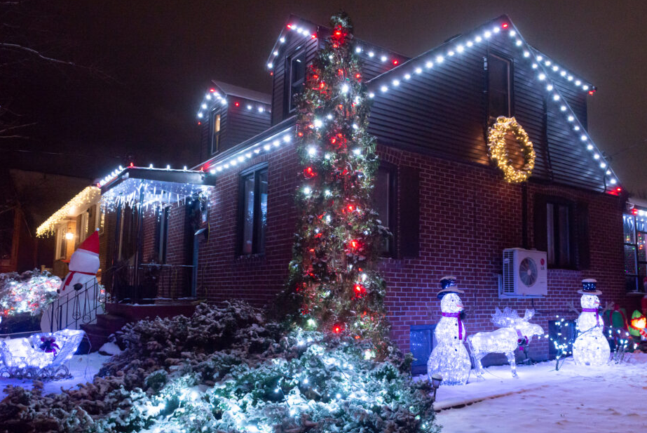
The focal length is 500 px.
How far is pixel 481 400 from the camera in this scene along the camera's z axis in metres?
6.83

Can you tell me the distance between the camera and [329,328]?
5917 mm

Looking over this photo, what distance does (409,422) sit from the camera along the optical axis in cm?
425

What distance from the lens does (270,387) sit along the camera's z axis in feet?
15.2

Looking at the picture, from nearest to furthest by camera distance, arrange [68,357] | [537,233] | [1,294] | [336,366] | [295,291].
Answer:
[336,366] < [295,291] < [68,357] < [537,233] < [1,294]

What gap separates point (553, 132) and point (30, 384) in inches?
460

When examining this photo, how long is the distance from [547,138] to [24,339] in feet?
36.9

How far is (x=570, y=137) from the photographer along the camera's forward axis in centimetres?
1224

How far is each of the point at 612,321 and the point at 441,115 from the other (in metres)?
6.32

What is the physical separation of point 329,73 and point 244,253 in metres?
4.84

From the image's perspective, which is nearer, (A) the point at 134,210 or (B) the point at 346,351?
(B) the point at 346,351

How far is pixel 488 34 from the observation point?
10748 millimetres

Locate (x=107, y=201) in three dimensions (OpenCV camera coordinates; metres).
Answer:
(-5.47, -0.39, 12.66)

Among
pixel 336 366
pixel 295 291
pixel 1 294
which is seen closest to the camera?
pixel 336 366

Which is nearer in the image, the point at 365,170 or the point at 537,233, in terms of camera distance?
the point at 365,170

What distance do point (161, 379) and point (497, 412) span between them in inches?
158

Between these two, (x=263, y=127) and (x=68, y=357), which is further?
(x=263, y=127)

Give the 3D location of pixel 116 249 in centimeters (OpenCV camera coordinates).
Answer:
(-487, 77, 1174)

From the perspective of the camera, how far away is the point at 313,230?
6.17m

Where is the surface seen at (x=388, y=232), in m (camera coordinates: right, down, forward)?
(0.85, 0.21, 6.49)

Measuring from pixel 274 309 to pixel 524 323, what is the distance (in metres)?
5.06

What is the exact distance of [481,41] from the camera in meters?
10.7

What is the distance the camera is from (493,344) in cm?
825
